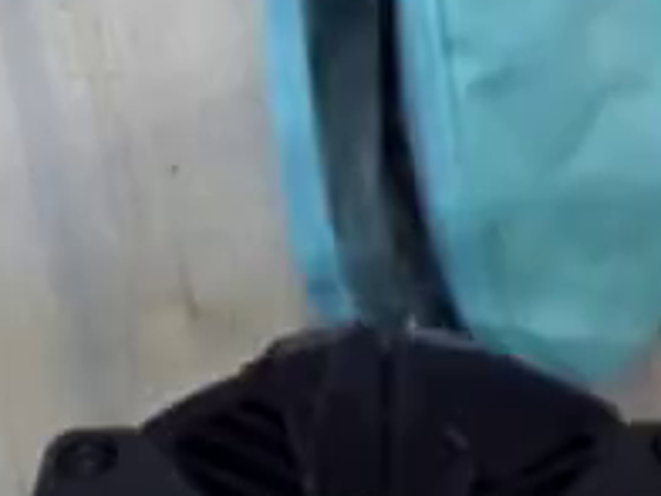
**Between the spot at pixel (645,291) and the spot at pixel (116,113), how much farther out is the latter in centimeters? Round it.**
about 10 centimeters

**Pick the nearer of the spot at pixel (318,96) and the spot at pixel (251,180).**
the spot at pixel (318,96)

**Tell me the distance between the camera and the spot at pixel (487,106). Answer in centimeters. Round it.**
about 22 centimeters

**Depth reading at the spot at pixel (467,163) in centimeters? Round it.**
about 22 centimeters

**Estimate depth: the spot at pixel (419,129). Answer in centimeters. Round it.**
about 22 centimeters

